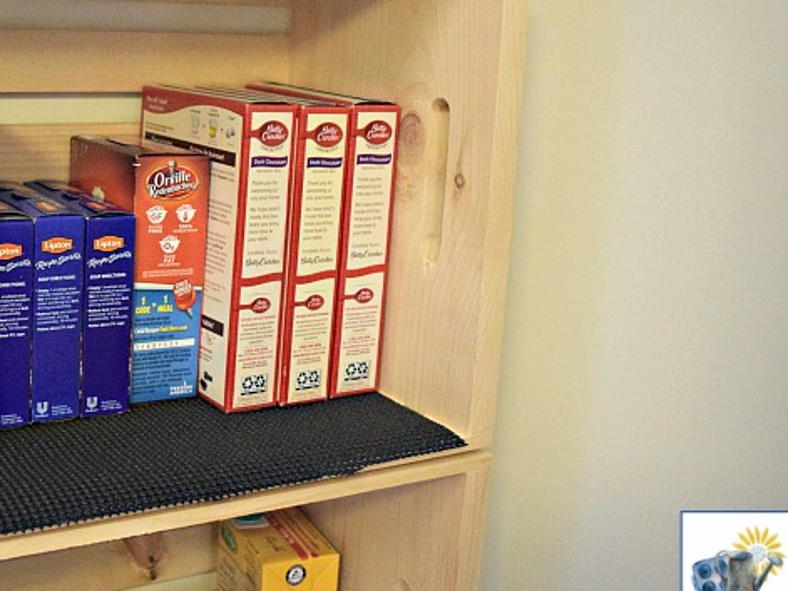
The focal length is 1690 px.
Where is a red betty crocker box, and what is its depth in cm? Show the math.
Location: (235, 230)
Opposite edges: (221, 92), (255, 407)
Size in pixels = √((255 - 221)² + (407 - 92)²) = 317 px
Actual size ≈ 18.2 cm
Distance from the camera = focal length × actual size / size in pixels = 1690 × 18.2 / 317 = 97.0 cm
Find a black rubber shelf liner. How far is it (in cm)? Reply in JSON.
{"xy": [72, 479], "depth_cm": 87.7}
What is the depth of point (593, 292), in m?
1.184
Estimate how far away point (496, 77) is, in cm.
92.0
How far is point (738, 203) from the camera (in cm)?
122.5
